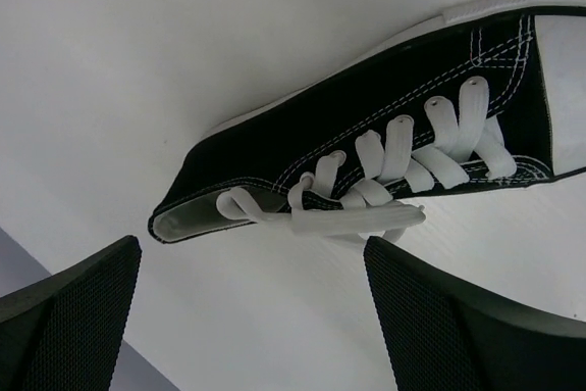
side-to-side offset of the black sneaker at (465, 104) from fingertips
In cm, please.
For the black sneaker at (465, 104): 9.2 cm to the right.

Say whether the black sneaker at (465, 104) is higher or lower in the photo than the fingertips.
In the photo, the black sneaker at (465, 104) appears higher than the fingertips.

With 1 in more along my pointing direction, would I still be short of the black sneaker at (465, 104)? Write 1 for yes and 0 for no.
1

